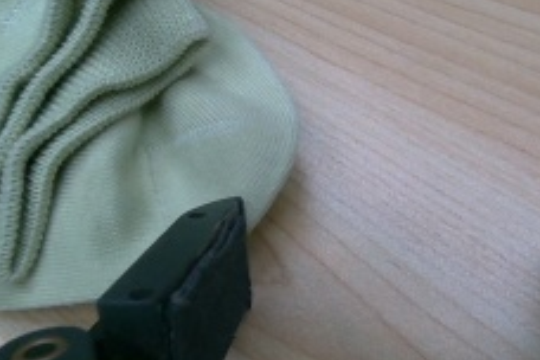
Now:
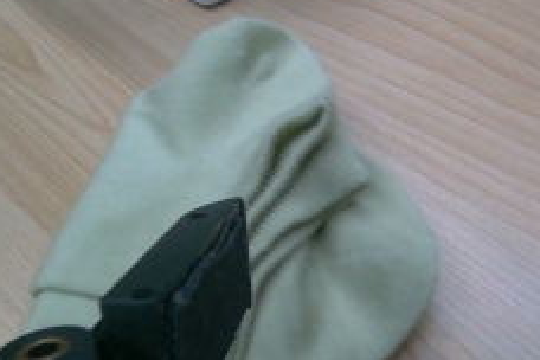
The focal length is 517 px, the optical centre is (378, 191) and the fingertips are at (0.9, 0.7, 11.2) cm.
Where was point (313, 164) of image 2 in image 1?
[130, 13]
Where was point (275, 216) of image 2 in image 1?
[78, 80]
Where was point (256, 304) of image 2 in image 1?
[55, 191]
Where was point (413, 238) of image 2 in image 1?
[266, 105]
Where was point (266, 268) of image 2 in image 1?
[65, 146]
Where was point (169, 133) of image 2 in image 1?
out of view
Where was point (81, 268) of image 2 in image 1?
out of view
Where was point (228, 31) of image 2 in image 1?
out of view
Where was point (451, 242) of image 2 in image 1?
[328, 120]
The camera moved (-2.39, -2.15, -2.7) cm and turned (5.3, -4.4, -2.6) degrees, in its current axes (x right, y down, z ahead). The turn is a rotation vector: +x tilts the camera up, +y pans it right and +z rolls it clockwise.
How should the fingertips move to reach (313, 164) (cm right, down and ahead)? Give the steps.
In image 1: (130, 13)
Lens distortion: small
Without the rotation = (130, 13) rotated by (-5.3, 4.4, 2.6) degrees = (190, 60)
Shift in x = 190 − 313 = -123 px
Pixels from centre = 190 − 378 = -188 px
Depth = (focal length × move right − pixels from centre × move ahead) ÷ shift = (517 × (-2.39) − (-188) × (-2.7)) ÷ (-123) = (-1235.63 − 507.6) ÷ (-123) = -1743.23 ÷ (-123) = 14.2 cm
Right of the camera = (x − centre x) × depth ÷ focal length = (313 − 378) × 14.2 ÷ 517 = -1.8 cm
Down from the camera = (y − centre y) × depth ÷ focal length = (164 − 191) × 14.2 ÷ 517 = -0.7 cm
From the fingertips = (right, down, depth) − fingertips = (-1.8, -0.7, 14.2) − (0.9, 0.7, 11.2) = (-2.7, -1.4, 3.0) cm
Between the fingers? no
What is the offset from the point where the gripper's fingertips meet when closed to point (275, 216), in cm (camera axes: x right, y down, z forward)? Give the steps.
In image 1: (78, 80)
Lens distortion: small
Without the rotation = (78, 80) rotated by (-5.3, 4.4, 2.6) degrees = (137, 121)
Shift in x = 137 − 275 = -138 px
Pixels from centre = 137 − 378 = -241 px
Depth = (focal length × move right − pixels from centre × move ahead) ÷ shift = (517 × (-2.39) − (-241) × (-2.7)) ÷ (-138) = (-1235.63 − 650.7) ÷ (-138) = -1886.33 ÷ (-138) = 13.7 cm
Right of the camera = (x − centre x) × depth ÷ focal length = (275 − 378) × 13.7 ÷ 517 = -2.7 cm
Down from the camera = (y − centre y) × depth ÷ focal length = (216 − 191) × 13.7 ÷ 517 = 0.7 cm
From the fingertips = (right, down, depth) − fingertips = (-2.7, 0.7, 13.7) − (0.9, 0.7, 11.2) = (-3.6, 0.0, 2.5) cm
Between the fingers? no
